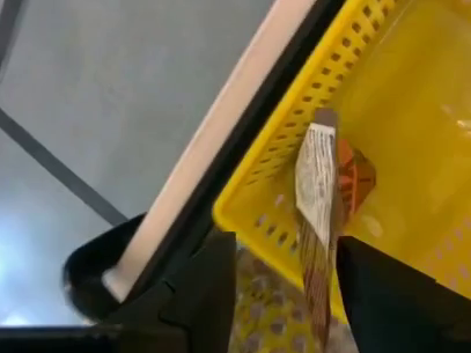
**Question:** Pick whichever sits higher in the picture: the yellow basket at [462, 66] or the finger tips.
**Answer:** The yellow basket at [462, 66].

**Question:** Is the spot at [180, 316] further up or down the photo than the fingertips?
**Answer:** Down.

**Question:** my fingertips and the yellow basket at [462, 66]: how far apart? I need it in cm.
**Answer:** 13.6 centimeters.

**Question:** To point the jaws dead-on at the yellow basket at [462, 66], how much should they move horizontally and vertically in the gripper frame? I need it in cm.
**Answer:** Right by 9.0 centimeters / up by 4.7 centimeters.

